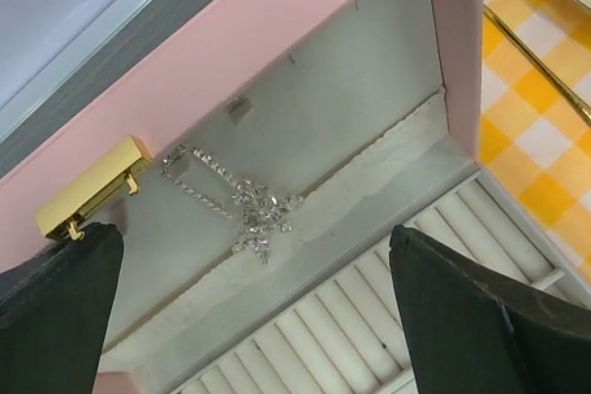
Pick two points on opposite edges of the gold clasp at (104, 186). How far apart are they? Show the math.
True size ≈ 3.3 cm
Opposite edges: (46, 235), (146, 152)
Size in the image = √((146 - 46)² + (235 - 152)²) = 130 px
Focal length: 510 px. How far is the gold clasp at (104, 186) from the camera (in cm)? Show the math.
Distance = focal length · true size / size in the image = 510 · 3.3 / 130 = 12.9 cm
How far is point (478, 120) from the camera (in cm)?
22.5
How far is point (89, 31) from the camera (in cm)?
42.0
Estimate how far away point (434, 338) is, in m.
0.112
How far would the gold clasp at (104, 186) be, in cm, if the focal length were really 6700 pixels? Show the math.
Distance = focal length · true size / size in the image = 6700 · 3.3 / 130 = 170.1 cm
